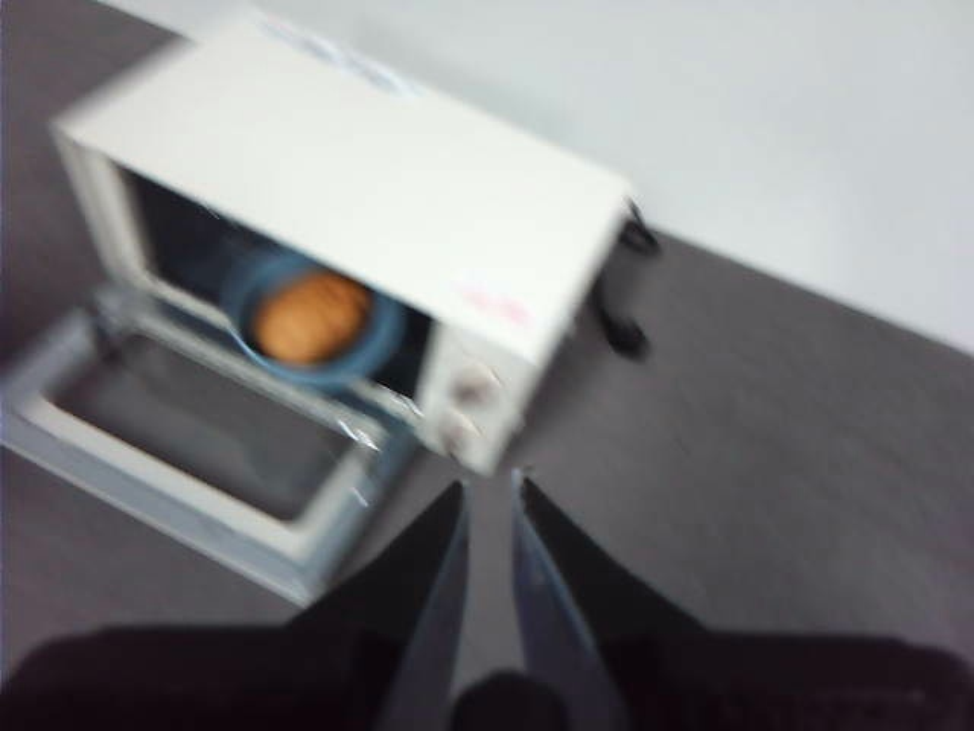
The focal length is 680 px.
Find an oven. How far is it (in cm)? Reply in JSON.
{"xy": [382, 183], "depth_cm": 48.1}
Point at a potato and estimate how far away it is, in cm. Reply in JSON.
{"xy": [309, 316], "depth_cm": 49.4}
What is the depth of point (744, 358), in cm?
74.5
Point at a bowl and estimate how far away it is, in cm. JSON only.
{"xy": [385, 347], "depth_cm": 50.9}
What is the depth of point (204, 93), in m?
0.49
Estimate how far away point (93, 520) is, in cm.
52.0
